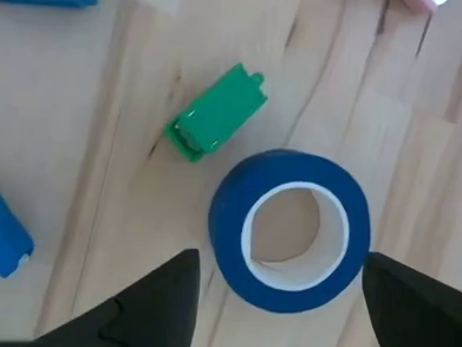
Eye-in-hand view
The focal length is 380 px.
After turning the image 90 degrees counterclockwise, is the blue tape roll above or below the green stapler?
above
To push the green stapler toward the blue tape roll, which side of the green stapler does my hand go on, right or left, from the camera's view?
left
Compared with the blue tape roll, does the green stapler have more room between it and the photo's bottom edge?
yes
